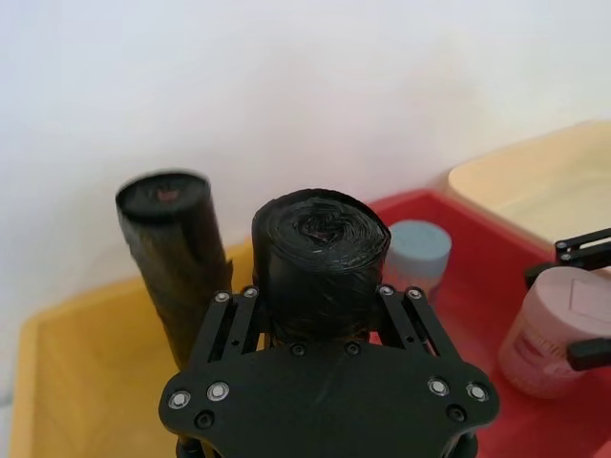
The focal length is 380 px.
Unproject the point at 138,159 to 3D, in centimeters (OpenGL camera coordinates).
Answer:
(-10.3, 4.4, -23.3)

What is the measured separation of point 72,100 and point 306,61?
0.15 metres

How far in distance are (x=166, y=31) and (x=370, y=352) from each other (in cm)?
20.6

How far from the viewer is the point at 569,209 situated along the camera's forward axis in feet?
1.68

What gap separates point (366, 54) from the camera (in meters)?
0.30

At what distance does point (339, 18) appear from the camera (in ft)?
0.89

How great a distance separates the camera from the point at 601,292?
218 mm

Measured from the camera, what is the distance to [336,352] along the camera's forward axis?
0.12 m

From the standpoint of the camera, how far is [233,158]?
0.27 metres

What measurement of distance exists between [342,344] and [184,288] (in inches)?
4.32

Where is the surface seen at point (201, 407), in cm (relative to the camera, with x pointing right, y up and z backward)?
(-2.8, -4.8, -10.1)

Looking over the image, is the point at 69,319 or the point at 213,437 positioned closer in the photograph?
the point at 213,437

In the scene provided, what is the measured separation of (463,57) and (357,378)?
1.165 feet

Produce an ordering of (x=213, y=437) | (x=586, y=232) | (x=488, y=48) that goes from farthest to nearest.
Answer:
(x=586, y=232)
(x=488, y=48)
(x=213, y=437)

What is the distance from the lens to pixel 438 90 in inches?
14.15

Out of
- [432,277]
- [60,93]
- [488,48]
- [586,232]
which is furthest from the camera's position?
[586,232]

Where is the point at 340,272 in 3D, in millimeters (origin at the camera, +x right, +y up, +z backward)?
(12, -15, -131)

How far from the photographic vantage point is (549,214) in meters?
0.50

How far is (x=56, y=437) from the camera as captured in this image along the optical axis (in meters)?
0.21

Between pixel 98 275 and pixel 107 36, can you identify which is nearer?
pixel 107 36

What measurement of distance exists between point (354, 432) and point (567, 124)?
0.60 metres

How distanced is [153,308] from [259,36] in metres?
0.21

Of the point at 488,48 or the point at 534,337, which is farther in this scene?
the point at 488,48
